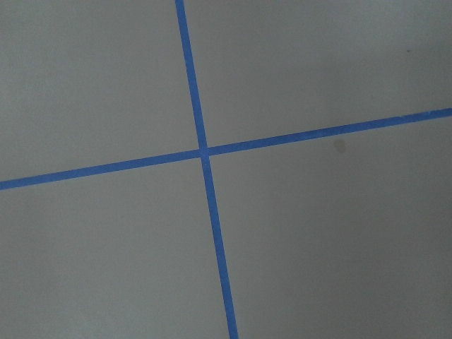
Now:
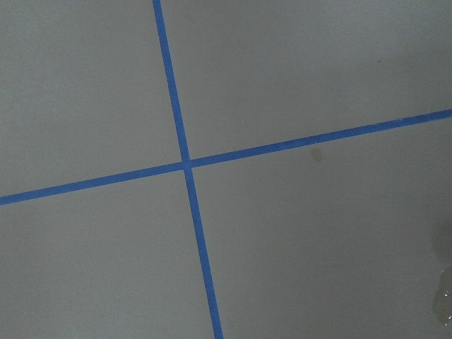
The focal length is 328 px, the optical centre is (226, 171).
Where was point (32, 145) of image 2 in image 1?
[43, 128]
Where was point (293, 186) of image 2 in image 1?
[314, 177]
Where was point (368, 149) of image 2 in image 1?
[393, 142]
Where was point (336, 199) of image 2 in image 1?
[359, 193]
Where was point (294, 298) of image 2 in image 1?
[311, 294]
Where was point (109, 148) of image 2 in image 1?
[124, 133]
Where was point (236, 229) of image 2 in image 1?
[253, 221]
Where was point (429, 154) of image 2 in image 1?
out of view
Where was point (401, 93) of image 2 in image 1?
[430, 84]
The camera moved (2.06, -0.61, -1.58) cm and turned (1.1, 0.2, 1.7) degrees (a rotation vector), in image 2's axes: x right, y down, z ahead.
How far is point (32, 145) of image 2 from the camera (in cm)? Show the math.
Match in image 1: (43, 128)
Lens distortion: small
Without the rotation = (43, 128) rotated by (-1.1, -0.2, -1.7) degrees = (41, 140)
Disparity in x = 41 − 32 = 9 px, too small to triangulate
Depth by eye ≈ 40.9 cm
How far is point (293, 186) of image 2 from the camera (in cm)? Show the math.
Match in image 1: (314, 177)
Lens distortion: small
Without the rotation = (314, 177) rotated by (-1.1, -0.2, -1.7) degrees = (313, 181)
Disparity in x = 313 − 293 = 20 px
Pixels from centre = 313 − 226 = 87 px
Depth = (focal length × move right − pixels from centre × move ahead) ÷ disparity = (328 × 2.06 − 87 × (-1.58)) ÷ 20 = (675.68 − (-137.46)) ÷ 20 = 813.14 ÷ 20 = 40.7 cm
